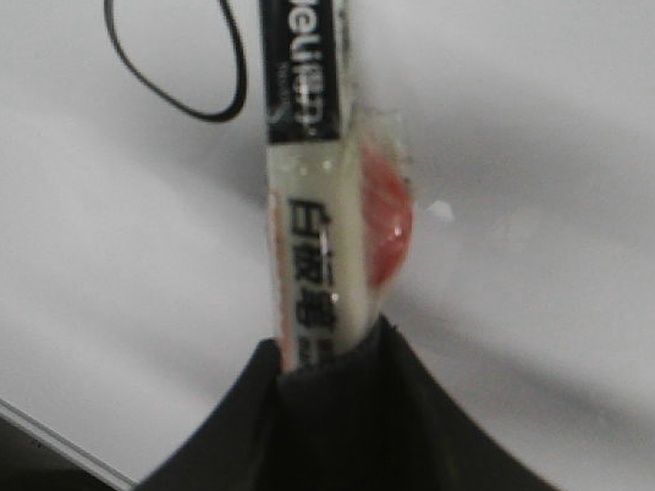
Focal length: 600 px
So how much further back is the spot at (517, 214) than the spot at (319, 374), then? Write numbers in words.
three centimetres
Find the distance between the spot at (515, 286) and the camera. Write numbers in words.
fourteen centimetres
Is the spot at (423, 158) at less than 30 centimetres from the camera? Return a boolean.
true
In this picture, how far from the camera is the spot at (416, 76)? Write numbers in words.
twelve centimetres
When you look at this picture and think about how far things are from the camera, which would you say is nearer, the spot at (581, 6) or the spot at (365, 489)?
the spot at (365, 489)
